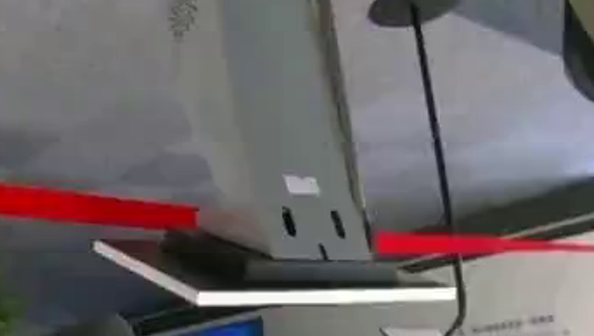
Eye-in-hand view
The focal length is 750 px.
Next, the distance between pixel x=73, y=158 and pixel x=246, y=40. (in cm) A rough figure will do. Leave out the unit. 217
Next, the distance between pixel x=4, y=113 and pixel x=496, y=125. (in cm) A rough figure will do. Leave out the unit. 220
Next, the distance between pixel x=271, y=170 and pixel x=106, y=7. (in cm) A rough figure will do. Leave out the unit. 120
How much more distant from the viewpoint is pixel x=4, y=113 than pixel x=246, y=40? (in cm) A rough figure will do. Leave out the unit. 143
